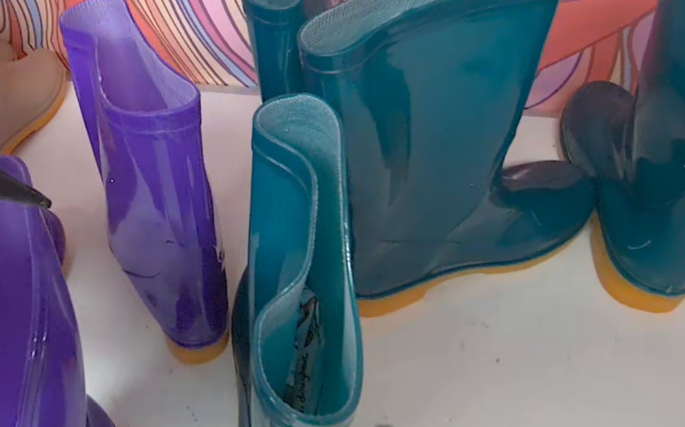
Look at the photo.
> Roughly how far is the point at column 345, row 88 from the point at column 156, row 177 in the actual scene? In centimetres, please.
12.4 cm
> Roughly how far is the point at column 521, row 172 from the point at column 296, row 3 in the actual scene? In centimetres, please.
29.8 cm
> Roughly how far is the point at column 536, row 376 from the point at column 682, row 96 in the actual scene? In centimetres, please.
21.7 cm
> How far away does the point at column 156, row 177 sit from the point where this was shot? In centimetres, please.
34.3 cm
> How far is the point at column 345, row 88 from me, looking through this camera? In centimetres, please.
36.5 cm
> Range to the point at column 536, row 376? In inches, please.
21.3 in
